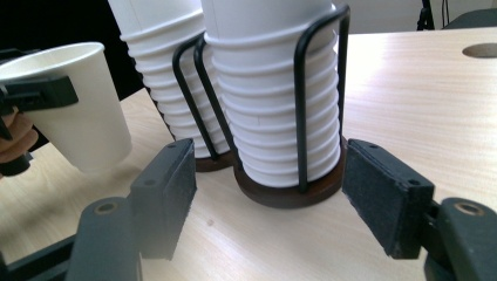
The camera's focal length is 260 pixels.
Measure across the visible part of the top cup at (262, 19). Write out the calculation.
True span ≈ 6.5 cm
Endpoints: (205, 19), (317, 19)
Span in pixels = 317 - 205 = 112 px
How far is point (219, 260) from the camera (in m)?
0.184
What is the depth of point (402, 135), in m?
0.236
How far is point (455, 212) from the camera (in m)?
0.062
